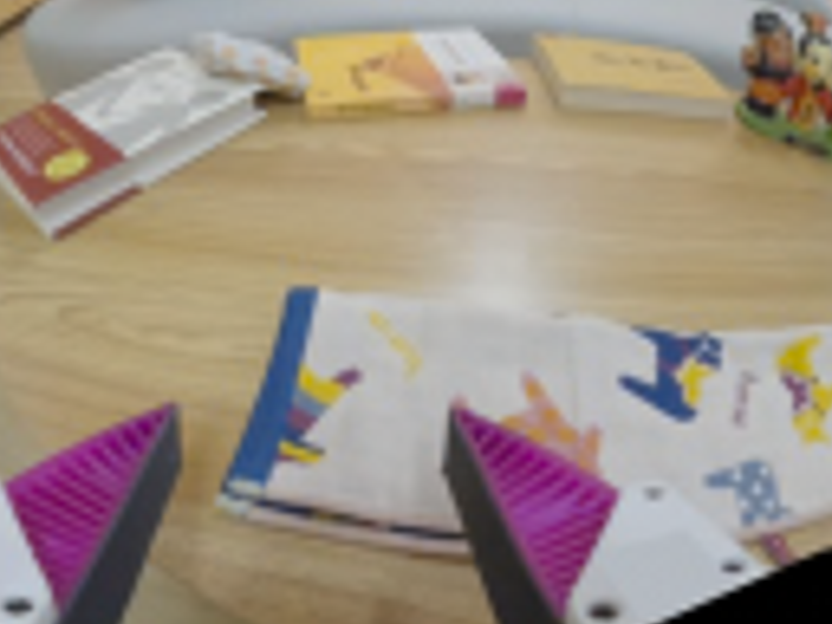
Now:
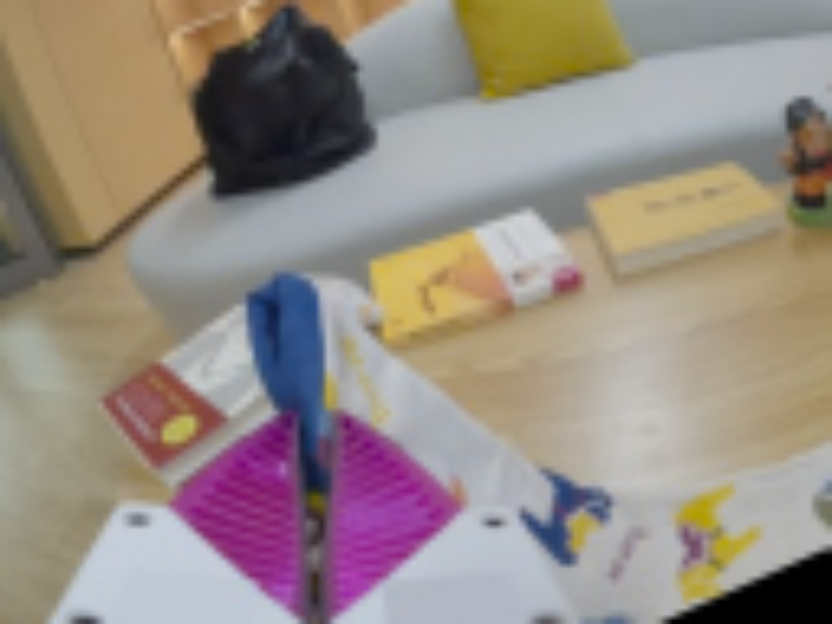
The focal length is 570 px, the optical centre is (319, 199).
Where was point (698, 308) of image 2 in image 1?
[643, 157]
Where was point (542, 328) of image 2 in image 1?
[479, 132]
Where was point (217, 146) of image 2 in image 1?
out of view
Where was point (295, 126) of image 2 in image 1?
out of view
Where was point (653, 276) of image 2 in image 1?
[596, 117]
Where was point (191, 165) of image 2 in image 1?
out of view
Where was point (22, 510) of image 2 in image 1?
out of view
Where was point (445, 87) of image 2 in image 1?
out of view
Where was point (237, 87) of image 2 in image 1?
out of view
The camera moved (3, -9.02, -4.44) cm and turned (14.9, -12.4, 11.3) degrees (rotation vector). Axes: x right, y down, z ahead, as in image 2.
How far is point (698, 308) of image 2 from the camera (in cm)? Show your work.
In image 1: (643, 157)
Lens distortion: too large to triangulate
Estimated depth ≈ 40.8 cm
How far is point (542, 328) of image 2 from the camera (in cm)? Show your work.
In image 1: (479, 132)
Lens distortion: too large to triangulate
Estimated depth ≈ 47.3 cm
